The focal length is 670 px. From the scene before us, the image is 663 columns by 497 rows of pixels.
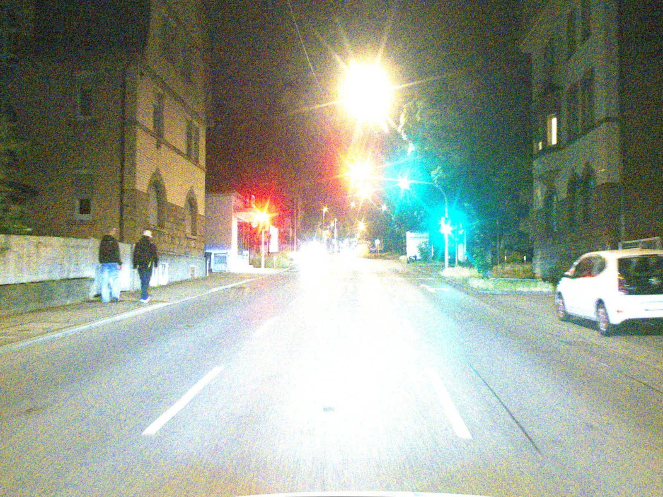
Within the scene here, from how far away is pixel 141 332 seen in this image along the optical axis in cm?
1209

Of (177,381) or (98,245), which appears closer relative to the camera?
(177,381)

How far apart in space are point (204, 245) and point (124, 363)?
2148 cm

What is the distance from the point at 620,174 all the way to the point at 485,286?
567 cm

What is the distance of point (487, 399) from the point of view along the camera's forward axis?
6.95m

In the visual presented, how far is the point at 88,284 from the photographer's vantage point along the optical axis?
1696 cm

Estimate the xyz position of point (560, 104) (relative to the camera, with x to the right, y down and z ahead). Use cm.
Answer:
(911, -544, 2650)

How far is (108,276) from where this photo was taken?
54.3 feet

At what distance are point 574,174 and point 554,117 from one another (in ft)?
10.3

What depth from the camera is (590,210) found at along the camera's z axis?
2320cm

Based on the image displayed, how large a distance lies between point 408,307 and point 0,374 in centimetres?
1103

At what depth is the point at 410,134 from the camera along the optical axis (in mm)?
28178

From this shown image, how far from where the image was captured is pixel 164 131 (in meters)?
24.1

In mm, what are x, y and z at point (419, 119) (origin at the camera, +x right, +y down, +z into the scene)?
(3592, -5044, 27242)

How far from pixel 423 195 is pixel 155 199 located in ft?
116

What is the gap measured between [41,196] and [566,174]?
18893 millimetres

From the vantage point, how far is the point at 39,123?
70.3ft

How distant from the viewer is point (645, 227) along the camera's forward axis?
21293 mm

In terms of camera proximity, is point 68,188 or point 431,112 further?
point 431,112

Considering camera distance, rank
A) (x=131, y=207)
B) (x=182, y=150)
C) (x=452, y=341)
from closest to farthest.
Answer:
(x=452, y=341) → (x=131, y=207) → (x=182, y=150)

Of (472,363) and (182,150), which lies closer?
(472,363)

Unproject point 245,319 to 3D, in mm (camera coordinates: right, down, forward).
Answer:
(-1835, 1459, 14321)

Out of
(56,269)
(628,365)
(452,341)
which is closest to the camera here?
(628,365)
